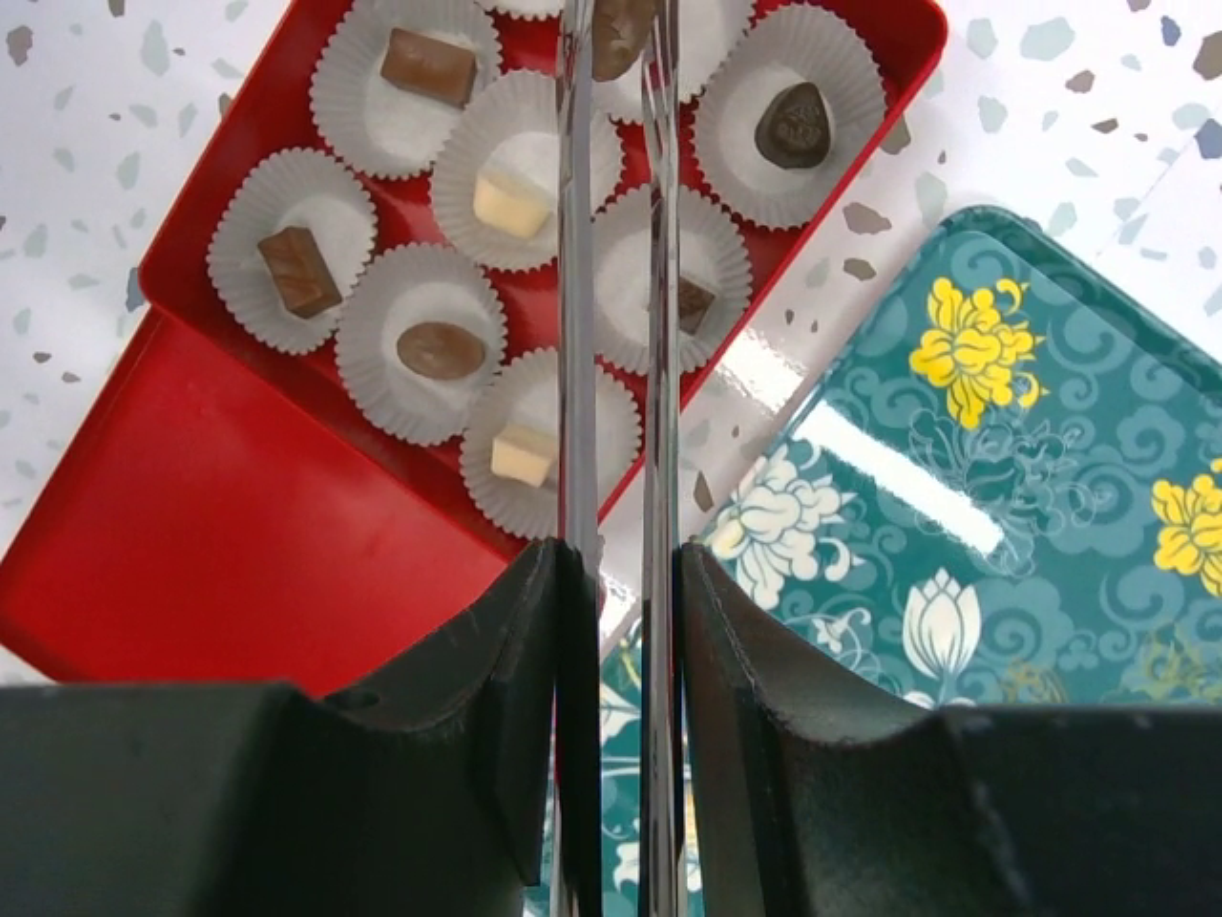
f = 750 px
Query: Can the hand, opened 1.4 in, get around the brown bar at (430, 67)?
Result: yes
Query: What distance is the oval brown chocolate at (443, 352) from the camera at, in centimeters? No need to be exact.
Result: It's roughly 31 cm from the lens.
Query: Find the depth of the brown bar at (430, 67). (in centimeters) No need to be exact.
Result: 30 cm or so.
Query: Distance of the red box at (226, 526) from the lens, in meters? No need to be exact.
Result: Estimated at 0.36 m.
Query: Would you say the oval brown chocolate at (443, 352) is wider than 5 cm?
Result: no
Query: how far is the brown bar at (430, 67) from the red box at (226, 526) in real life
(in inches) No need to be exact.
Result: ~9 in
